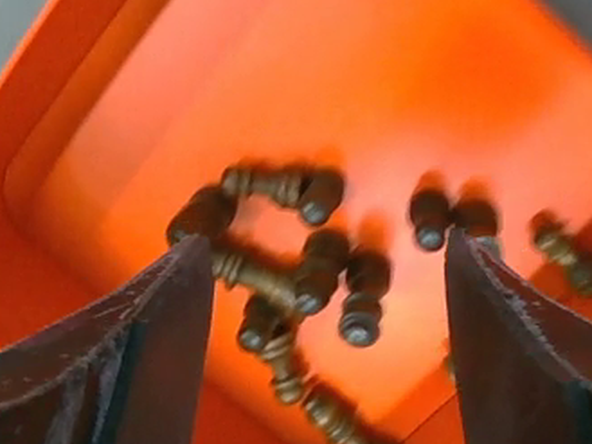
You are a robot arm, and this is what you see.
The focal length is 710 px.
**Which of the spot at pixel (x=380, y=383) and the spot at pixel (x=382, y=22) is the camera farther from?**
the spot at pixel (x=380, y=383)

**Looking at this photo, what's the depth of the spot at pixel (x=382, y=268)?**
25.2 cm

**please estimate depth for the spot at pixel (x=466, y=175)**
24.0 cm

**How far is the spot at pixel (x=65, y=83) from me, looking through this camera?**
25.3 cm

**If I'm looking through this camera, how far away is the spot at pixel (x=405, y=283)?**
25.8 cm

**If I drew a straight line from the spot at pixel (x=229, y=223) to the spot at pixel (x=405, y=283), how long would it be?**
6.7 cm

**If you measured straight from the spot at pixel (x=65, y=83) to the spot at pixel (x=382, y=268) with a ruler, what would you get?**
13.0 cm

